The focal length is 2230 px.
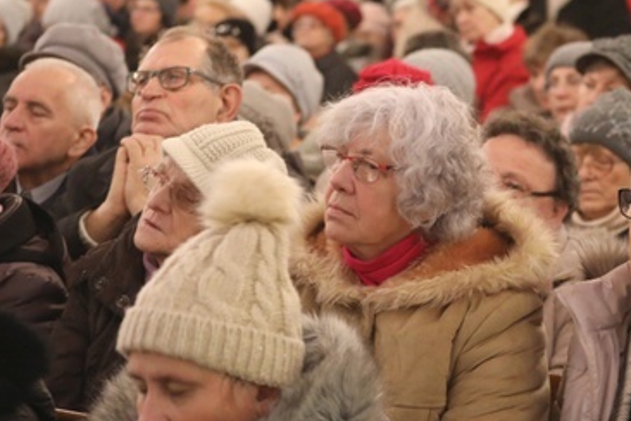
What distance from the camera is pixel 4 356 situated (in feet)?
13.4

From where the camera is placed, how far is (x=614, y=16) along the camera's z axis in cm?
1099

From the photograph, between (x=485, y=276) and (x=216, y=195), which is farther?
(x=485, y=276)

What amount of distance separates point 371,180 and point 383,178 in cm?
2

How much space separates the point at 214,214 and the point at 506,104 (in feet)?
19.5

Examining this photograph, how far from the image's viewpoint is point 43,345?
13.5 feet

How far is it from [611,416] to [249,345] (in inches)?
43.9

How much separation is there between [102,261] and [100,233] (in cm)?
53

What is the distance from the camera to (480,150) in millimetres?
4558

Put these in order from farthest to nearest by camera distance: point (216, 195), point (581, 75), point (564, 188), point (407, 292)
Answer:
point (581, 75) → point (564, 188) → point (407, 292) → point (216, 195)

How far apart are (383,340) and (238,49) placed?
18.2 feet

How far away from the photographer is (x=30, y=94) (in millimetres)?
6374

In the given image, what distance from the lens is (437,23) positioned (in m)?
11.7

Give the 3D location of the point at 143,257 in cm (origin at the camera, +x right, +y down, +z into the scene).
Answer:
(-39, 11, 509)

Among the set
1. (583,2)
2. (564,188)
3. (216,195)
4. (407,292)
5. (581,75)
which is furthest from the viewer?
(583,2)

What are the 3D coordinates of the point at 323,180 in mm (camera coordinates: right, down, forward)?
(18, -72, 5295)

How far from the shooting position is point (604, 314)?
440 cm

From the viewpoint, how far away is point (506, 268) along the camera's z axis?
14.4 ft

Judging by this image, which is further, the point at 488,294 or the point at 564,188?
the point at 564,188

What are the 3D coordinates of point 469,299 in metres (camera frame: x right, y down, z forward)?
(0.30, 0.17, 4.34)

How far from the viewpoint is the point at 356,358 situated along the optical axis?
11.7ft

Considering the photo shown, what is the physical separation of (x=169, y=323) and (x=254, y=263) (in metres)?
0.17

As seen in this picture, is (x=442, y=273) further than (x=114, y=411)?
Yes
